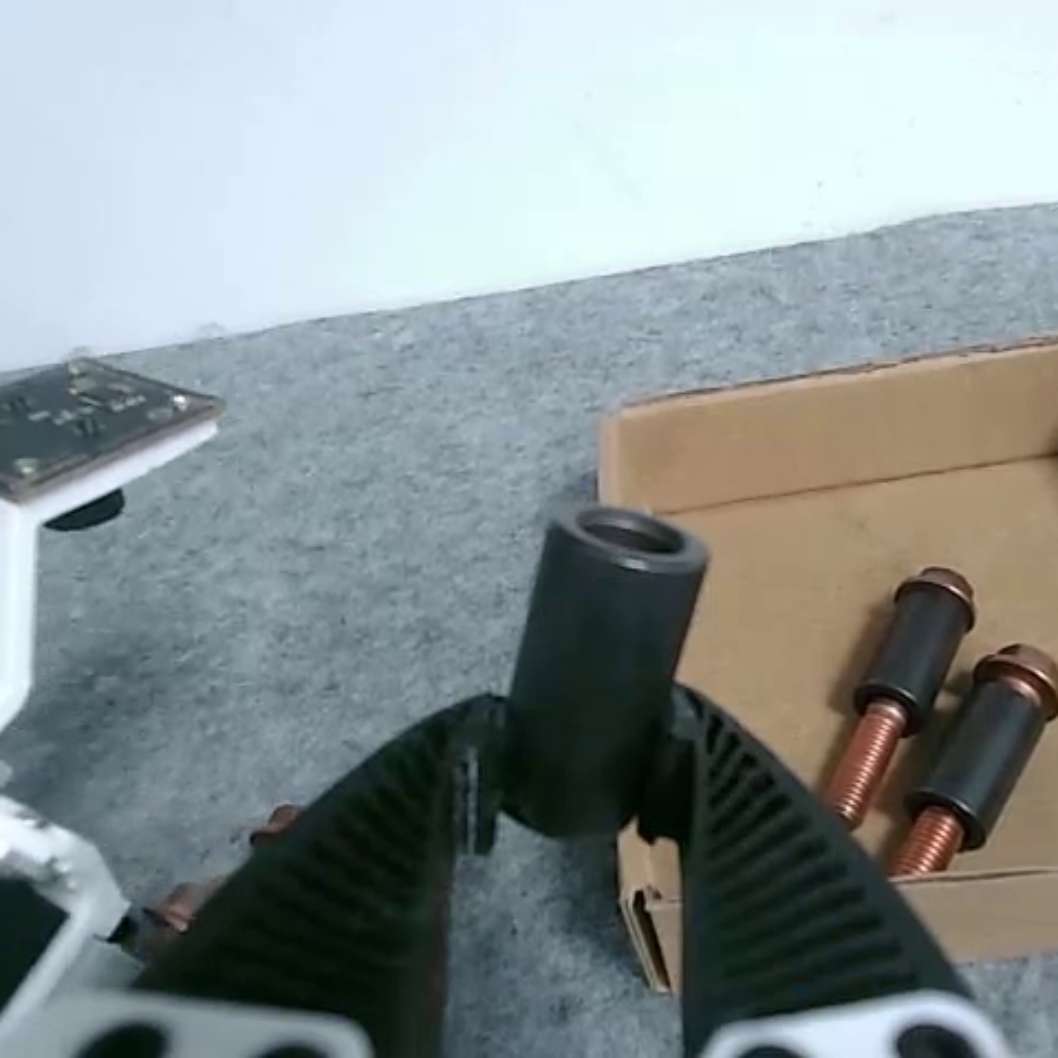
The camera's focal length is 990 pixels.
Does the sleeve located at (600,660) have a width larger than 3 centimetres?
no
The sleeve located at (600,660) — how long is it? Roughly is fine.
4 centimetres
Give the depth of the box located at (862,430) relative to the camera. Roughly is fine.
30 centimetres
